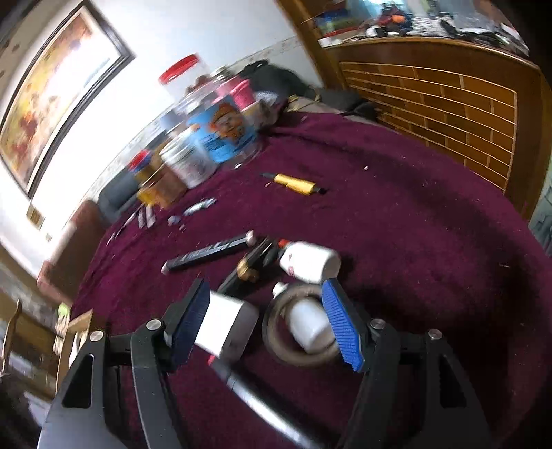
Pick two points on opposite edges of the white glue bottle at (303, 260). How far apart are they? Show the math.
True span ≈ 4.7 cm
Edge pixels: (281, 255), (339, 270)
Apparent span = √((339 - 281)² + (270 - 255)²) = 60 px
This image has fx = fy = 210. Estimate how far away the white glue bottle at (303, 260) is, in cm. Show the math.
Depth = focal length · true span / apparent span = 210 · 4.7 / 60 = 16.4 cm
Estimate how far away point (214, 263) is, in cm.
24.1
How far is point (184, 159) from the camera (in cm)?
38.1
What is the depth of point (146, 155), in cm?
37.2
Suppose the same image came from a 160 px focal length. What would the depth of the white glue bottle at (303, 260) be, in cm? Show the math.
Depth = focal length · true span / apparent span = 160 · 4.7 / 60 = 12.5 cm
